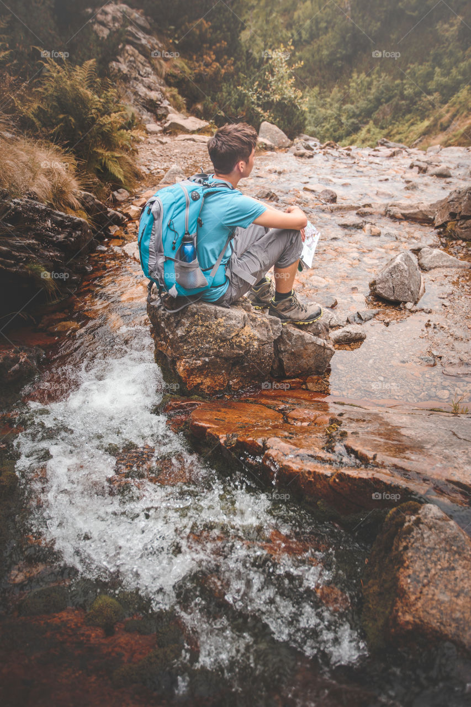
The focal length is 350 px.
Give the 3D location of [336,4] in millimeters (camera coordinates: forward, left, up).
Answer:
(30828, -8958, 30914)

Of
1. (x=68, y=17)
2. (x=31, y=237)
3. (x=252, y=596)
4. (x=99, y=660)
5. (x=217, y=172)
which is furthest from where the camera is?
(x=68, y=17)

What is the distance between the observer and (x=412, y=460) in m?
2.11

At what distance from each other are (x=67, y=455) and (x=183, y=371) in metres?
1.19

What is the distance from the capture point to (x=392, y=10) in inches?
1149

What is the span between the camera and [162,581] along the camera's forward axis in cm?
204

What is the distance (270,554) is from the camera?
2.12m

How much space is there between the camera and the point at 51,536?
7.38 ft

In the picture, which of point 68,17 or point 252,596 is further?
point 68,17

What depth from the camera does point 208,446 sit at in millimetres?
2748

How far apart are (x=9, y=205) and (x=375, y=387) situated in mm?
4736

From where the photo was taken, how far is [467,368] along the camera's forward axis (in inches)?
143

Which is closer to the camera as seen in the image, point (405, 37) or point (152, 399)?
point (152, 399)

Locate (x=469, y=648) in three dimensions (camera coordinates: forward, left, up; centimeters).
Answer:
(146, -98, -124)

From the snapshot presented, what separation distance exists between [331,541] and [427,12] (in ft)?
134

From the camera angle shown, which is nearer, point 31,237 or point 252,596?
point 252,596

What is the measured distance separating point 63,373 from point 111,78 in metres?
13.5

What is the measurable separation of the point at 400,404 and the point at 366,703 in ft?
7.71

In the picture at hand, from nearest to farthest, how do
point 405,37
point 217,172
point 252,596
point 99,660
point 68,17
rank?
point 99,660, point 252,596, point 217,172, point 68,17, point 405,37

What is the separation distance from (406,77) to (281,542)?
110ft

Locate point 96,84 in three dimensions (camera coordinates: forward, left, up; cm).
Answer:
(877, 351, 679)

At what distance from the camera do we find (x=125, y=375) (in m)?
3.78

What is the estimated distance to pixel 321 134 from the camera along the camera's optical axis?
23.0 metres
